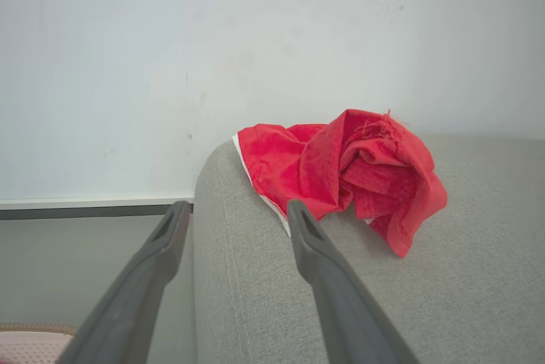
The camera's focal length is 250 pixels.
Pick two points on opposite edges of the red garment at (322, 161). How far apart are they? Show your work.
Real span ≈ 23.9 cm
Edge pixels: (238, 134), (446, 201)
Span in the image = √((446 − 238)² + (201 − 134)²) = 219 px
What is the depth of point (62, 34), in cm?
39.7
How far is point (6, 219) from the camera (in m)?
0.618
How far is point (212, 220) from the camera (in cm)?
32.7
